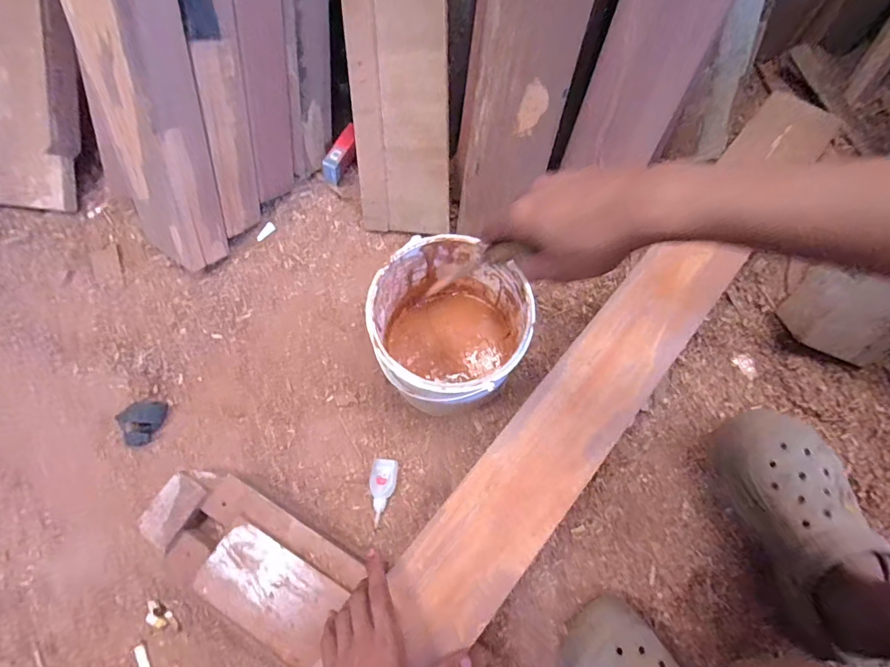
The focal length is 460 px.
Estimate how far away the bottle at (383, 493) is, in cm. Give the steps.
Edge pixels: (385, 459), (377, 529)
Actual span ≈ 9.2 cm
Span in the image = sqrt((385 - 377)^2 + (529 - 459)^2) = 70 px
Depth = focal length * actual span / span in the image = 460 * 9.2 / 70 = 60.5 cm
